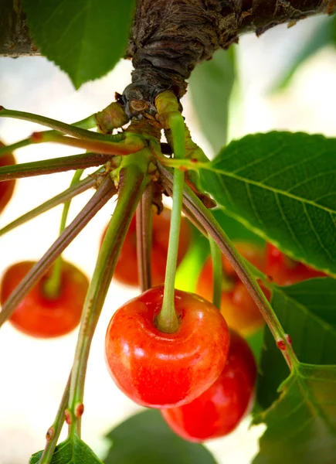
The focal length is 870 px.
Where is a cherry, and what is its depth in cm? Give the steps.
Position in the image: (165, 353)
Endpoints: (108, 363), (229, 335)
Size in pixels = √((229 - 108)² + (363 - 335)²) = 124 px
Physical size ≈ 2.2 cm
Depth = focal length · physical size / size in pixels = 870 · 2.2 / 124 = 15.4 cm
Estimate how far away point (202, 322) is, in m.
0.16
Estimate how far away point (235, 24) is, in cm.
17.6
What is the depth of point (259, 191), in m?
0.14
